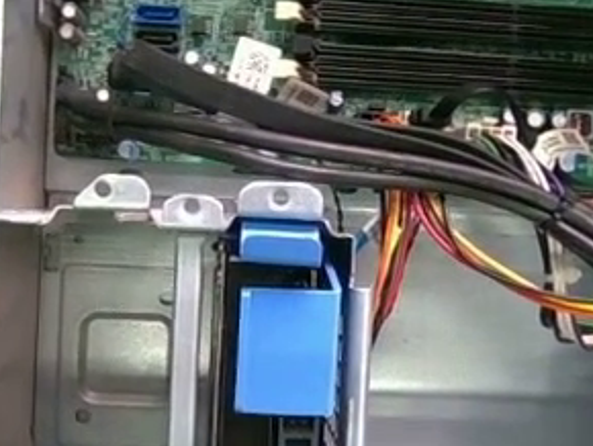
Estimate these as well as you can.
Looking through the camera, the disk located at x=287, y=354 is about 17 cm away.
The range from the camera to point x=221, y=283 is 17 cm.
The distance between the lens and point x=577, y=54 is 32 cm.
